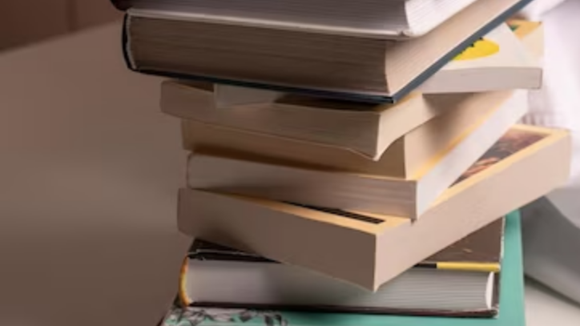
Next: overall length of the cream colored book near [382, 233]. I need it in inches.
7.3
